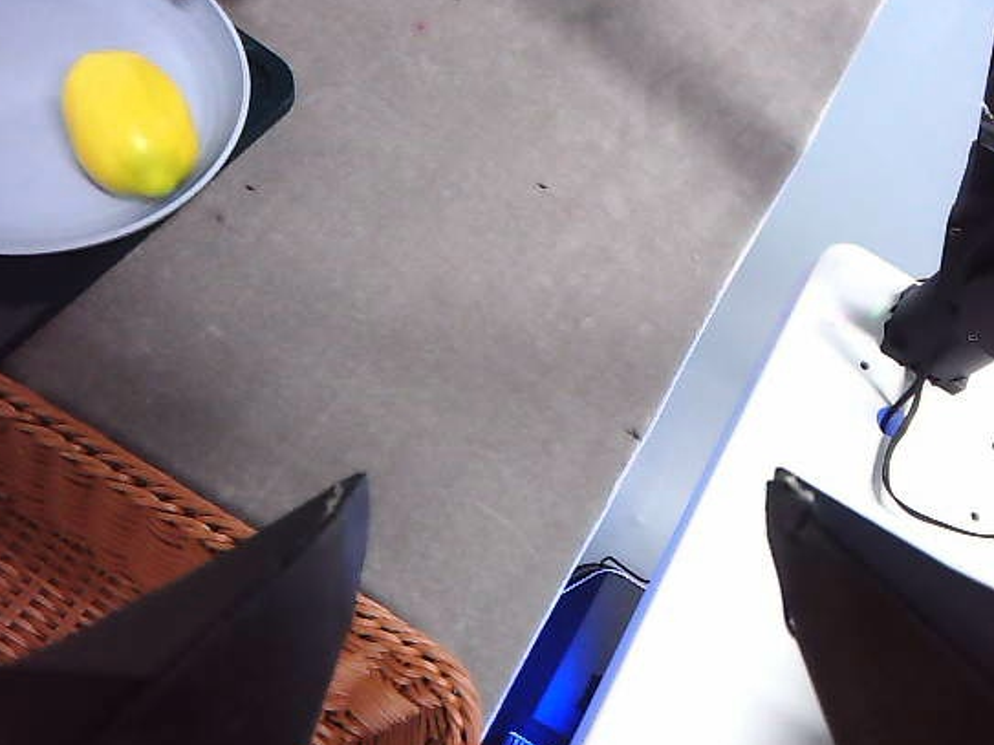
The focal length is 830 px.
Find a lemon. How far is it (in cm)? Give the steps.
Pixel: (127, 114)
Opposite edges: (105, 51), (154, 197)
Size in pixels = sqrt((154 - 105)^2 + (197 - 51)^2) = 154 px
True size: about 7.4 cm
Depth = focal length * true size / size in pixels = 830 * 7.4 / 154 = 39.9 cm
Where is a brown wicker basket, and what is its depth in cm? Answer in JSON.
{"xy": [83, 529], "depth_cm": 35.0}
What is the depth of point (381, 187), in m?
0.482
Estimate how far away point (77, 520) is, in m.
0.346
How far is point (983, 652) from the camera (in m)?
0.079
